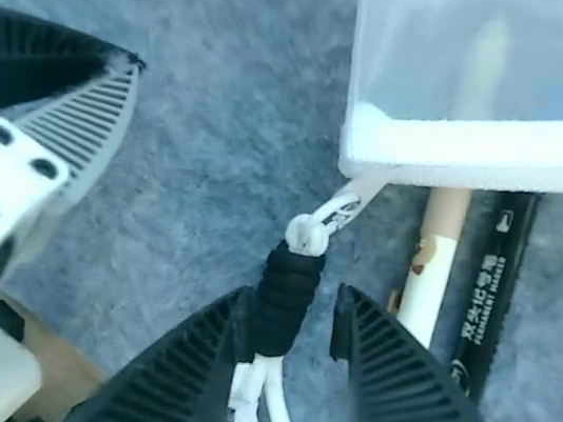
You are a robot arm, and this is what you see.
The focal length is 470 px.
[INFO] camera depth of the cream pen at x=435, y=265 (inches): 5
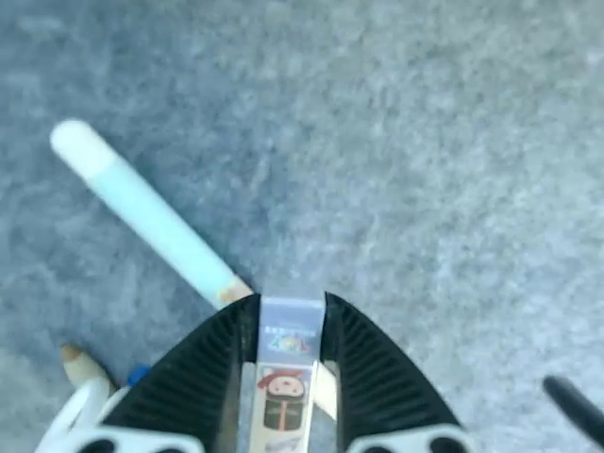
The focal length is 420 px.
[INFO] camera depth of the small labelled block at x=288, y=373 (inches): 5
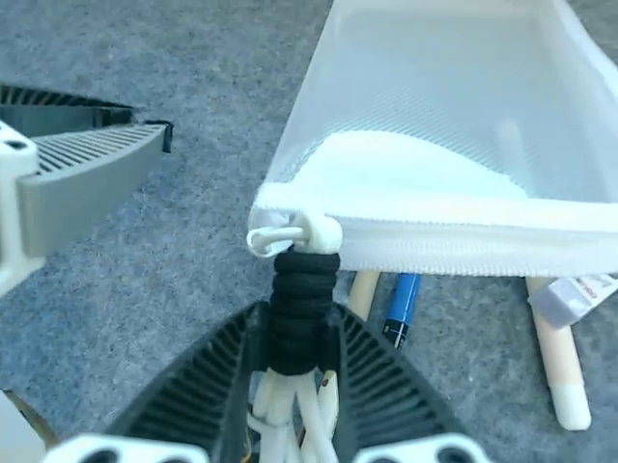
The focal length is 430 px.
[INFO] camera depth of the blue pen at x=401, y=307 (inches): 7
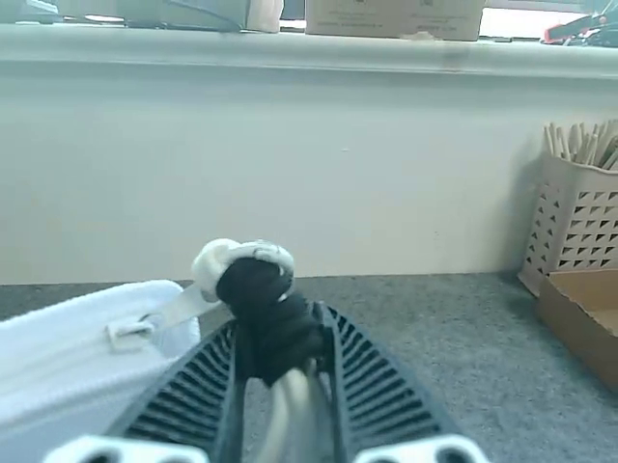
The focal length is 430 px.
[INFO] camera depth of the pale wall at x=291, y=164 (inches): 19
